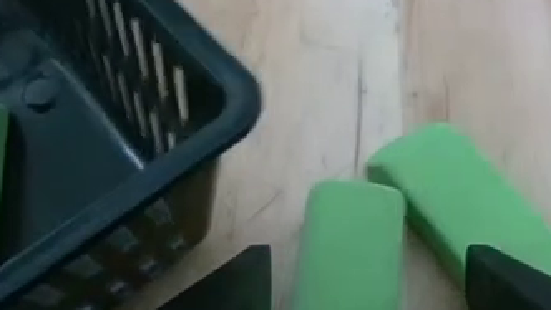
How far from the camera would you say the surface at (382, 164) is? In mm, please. approx. 124 millimeters
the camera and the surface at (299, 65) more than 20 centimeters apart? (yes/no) no
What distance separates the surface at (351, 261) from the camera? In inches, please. approx. 4.3 inches
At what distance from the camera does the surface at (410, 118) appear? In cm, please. approx. 13.8 centimeters
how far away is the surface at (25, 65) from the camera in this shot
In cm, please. approx. 15.4 centimeters
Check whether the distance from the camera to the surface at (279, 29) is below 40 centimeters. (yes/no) yes
